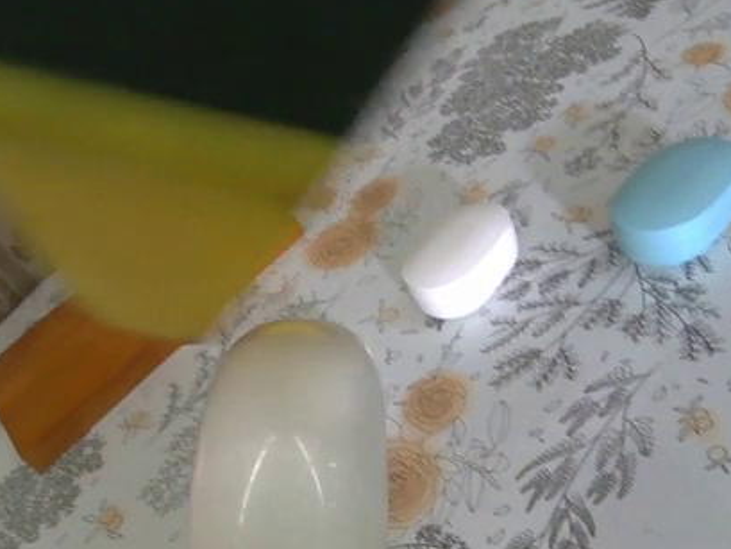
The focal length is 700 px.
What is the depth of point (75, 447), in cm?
39.3
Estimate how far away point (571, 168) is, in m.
0.353
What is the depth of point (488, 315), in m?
0.313
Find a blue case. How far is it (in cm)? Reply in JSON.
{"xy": [681, 199], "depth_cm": 27.0}
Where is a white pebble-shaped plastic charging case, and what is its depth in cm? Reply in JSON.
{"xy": [288, 485], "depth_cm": 6.5}
